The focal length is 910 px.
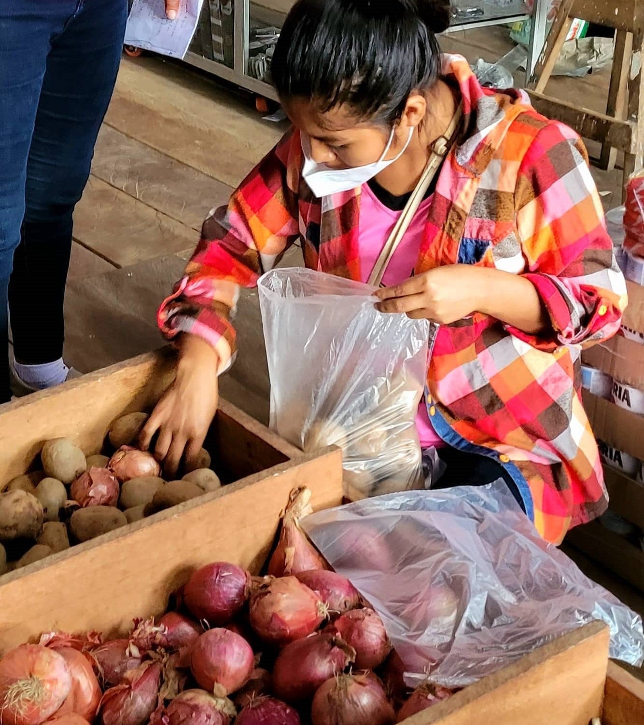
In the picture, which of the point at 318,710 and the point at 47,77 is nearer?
the point at 318,710

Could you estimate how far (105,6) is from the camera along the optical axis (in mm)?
1217

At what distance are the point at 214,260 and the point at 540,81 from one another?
1276 millimetres

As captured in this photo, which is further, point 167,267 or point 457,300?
point 167,267

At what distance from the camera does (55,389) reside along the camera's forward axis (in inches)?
39.9

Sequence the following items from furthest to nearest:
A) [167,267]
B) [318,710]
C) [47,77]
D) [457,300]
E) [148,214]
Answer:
[148,214]
[167,267]
[47,77]
[457,300]
[318,710]

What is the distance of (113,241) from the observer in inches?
87.6

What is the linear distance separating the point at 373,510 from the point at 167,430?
0.87ft

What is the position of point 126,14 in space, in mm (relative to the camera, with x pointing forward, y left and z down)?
(1288, 277, -494)

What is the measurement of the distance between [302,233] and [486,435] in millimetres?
343

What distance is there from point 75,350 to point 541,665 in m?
1.10

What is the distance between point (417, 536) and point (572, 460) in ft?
0.99

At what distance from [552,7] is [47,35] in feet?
7.76

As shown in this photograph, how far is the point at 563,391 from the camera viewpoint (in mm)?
1047

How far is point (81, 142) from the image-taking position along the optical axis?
1347mm

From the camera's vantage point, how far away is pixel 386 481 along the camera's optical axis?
1.00 metres

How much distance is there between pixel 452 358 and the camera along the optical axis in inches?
40.3

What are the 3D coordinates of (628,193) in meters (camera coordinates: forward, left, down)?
(1.27, -0.43, -0.24)

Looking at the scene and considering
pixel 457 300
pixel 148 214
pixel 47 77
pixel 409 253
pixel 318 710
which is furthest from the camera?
pixel 148 214

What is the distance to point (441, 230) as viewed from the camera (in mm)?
985

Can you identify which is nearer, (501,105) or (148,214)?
(501,105)

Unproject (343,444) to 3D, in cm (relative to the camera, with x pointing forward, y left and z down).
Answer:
(100, -2, 9)

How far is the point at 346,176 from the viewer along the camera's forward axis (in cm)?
100
